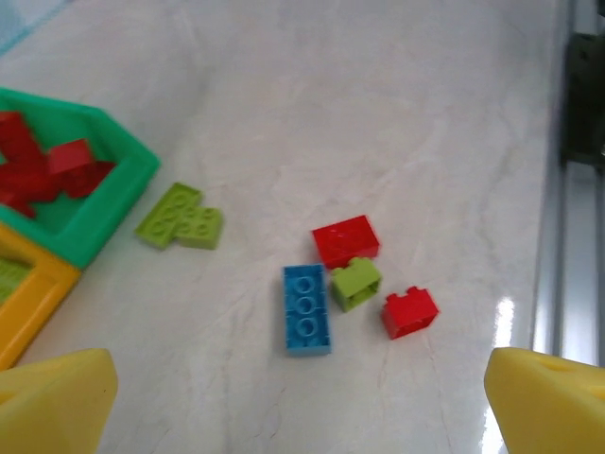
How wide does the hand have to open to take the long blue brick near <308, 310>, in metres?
0.031 metres
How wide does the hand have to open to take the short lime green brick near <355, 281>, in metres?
0.039 metres
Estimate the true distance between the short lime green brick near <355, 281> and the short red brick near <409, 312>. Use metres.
0.042 metres
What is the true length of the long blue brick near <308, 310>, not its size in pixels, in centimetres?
6.6 centimetres
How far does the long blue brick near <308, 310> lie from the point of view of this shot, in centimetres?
27.3 centimetres
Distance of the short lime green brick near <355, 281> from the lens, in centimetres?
26.5 centimetres
